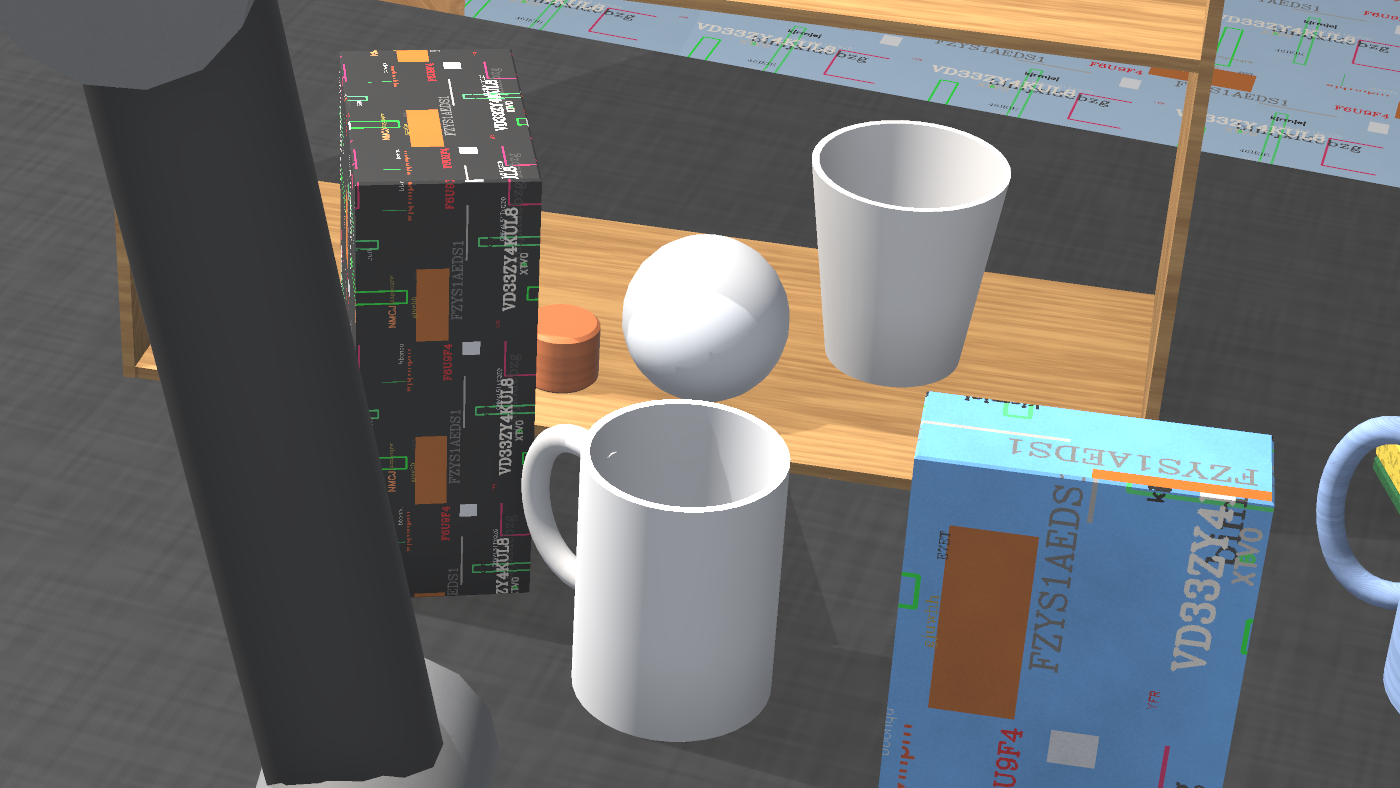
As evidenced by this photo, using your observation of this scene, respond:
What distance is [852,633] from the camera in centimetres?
108.8

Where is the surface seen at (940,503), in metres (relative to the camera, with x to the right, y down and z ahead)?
(0.069, 0.031, 0.866)

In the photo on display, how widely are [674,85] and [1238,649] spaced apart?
2.154ft

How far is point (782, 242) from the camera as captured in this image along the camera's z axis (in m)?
1.338

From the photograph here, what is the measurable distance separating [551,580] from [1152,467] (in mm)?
310

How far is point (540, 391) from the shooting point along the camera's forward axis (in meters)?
1.209

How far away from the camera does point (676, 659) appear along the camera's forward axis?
3.316ft

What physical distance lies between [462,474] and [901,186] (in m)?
0.272

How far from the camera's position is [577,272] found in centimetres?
129.4

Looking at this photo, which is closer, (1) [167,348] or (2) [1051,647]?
(1) [167,348]

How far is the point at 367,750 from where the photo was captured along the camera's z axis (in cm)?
78.9

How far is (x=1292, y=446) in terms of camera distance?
1215mm

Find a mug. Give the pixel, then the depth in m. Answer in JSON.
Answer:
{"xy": [669, 568], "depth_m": 0.992}

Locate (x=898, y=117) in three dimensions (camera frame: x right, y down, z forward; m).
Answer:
(0.096, -0.133, 1.452)

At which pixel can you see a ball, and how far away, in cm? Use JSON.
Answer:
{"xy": [705, 318], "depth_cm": 116.6}

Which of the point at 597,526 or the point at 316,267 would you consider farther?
the point at 597,526

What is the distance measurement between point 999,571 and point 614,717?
204 millimetres

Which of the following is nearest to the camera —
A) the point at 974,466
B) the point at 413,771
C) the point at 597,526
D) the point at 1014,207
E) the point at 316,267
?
the point at 316,267

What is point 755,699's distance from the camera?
103.8 centimetres
